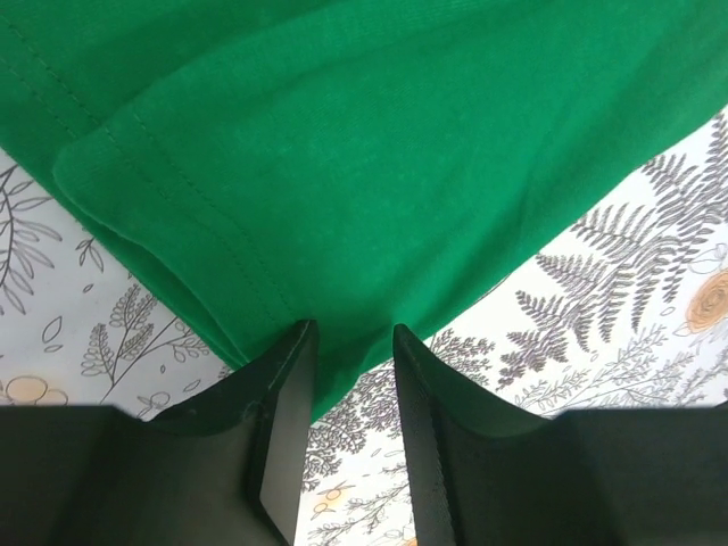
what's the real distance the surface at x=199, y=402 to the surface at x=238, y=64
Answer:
7.7 cm.
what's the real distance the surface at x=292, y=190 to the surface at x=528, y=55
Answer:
7.9 cm.
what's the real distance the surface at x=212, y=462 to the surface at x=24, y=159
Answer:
9.3 cm.
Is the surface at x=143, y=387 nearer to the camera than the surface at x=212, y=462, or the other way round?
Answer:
The surface at x=212, y=462.
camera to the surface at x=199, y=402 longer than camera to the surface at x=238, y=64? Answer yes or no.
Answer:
No.
